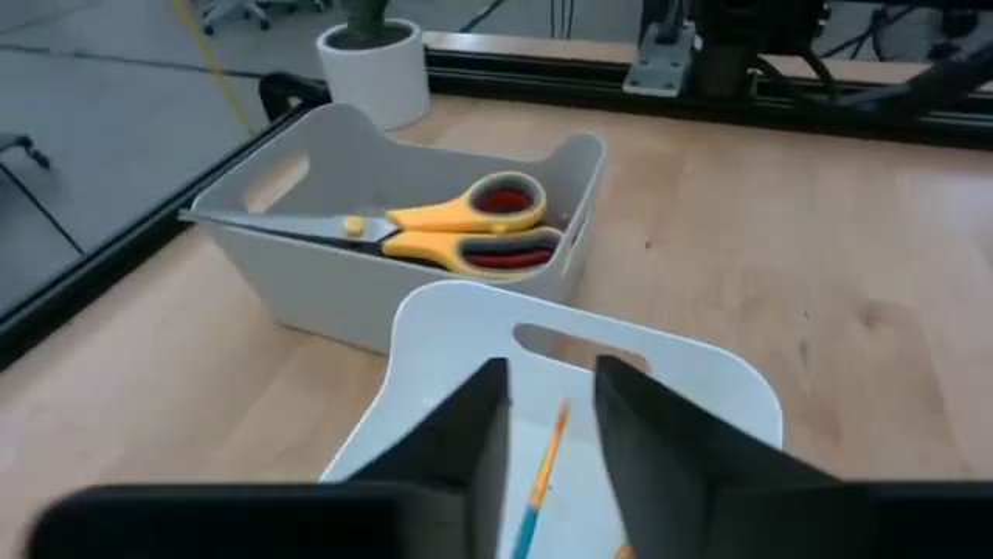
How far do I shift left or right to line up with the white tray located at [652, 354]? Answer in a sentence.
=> Seen from the wrist camera, the white tray located at [652, 354] is offset from the fingertips by 1.8 inches to the right.
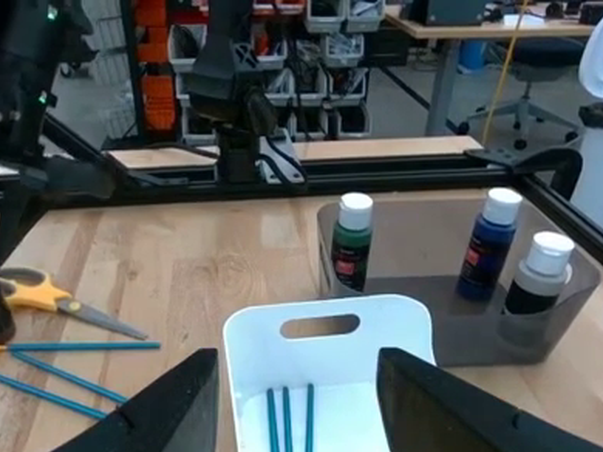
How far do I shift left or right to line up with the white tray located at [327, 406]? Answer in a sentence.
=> Seen from the wrist camera, the white tray located at [327, 406] is offset from the fingertips by 1.9 inches to the right.
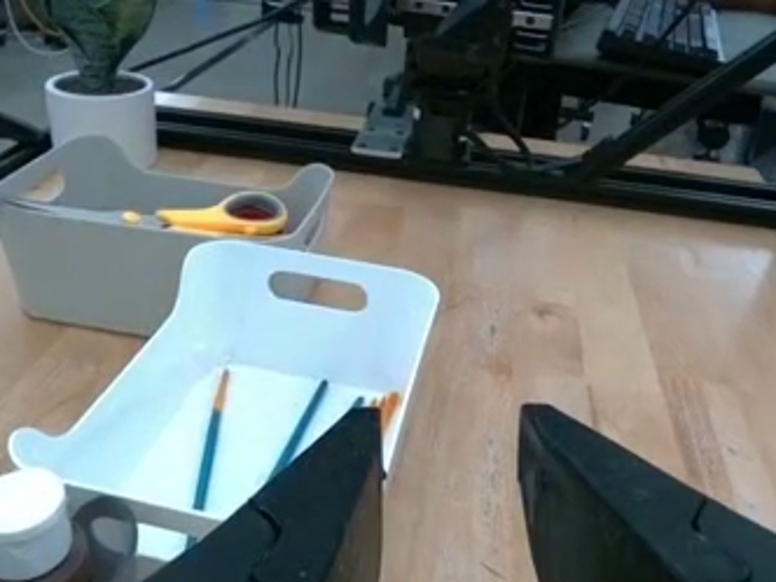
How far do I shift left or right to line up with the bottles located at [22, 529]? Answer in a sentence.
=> Seen from the wrist camera, the bottles located at [22, 529] is offset from the fingertips by 4.4 inches to the left.
